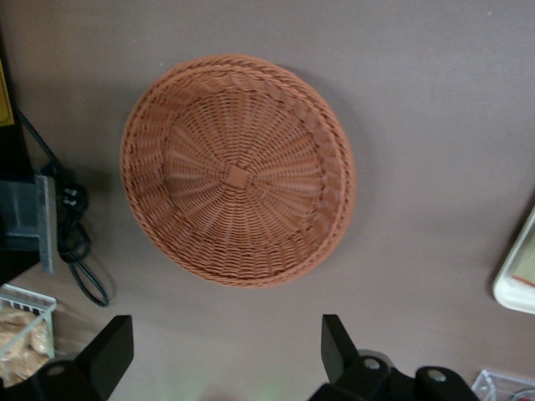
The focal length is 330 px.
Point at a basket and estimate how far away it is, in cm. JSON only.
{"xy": [238, 167], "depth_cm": 42.4}
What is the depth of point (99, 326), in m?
0.610
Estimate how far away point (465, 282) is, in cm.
44.5
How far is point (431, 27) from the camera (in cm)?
34.2
